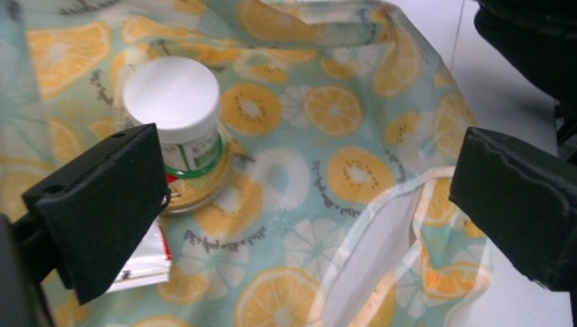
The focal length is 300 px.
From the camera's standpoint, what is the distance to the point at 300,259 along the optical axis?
179mm

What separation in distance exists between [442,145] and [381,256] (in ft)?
0.30

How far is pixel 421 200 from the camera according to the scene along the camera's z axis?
209mm

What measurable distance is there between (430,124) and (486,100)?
0.11 meters

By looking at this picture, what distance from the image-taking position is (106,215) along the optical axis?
64 mm

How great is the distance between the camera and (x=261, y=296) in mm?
168

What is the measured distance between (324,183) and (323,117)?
2.20 inches

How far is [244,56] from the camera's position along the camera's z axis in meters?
0.25

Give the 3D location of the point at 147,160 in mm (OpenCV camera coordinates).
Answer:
(-37, -1, 77)

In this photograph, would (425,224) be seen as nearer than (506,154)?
No

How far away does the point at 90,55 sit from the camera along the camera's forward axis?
8.58 inches

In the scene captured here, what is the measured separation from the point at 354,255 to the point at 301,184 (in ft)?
0.19

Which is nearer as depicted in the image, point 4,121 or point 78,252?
point 78,252

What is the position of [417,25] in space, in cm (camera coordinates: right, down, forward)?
(13.5, -14.5, 30.8)

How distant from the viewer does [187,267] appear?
6.64 inches

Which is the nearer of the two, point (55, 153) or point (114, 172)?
point (114, 172)

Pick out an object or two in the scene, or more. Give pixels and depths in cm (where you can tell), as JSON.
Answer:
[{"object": "jar", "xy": [173, 102], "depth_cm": 13.2}, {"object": "small foil packet", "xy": [146, 262]}]

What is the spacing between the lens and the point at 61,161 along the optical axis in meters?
0.18
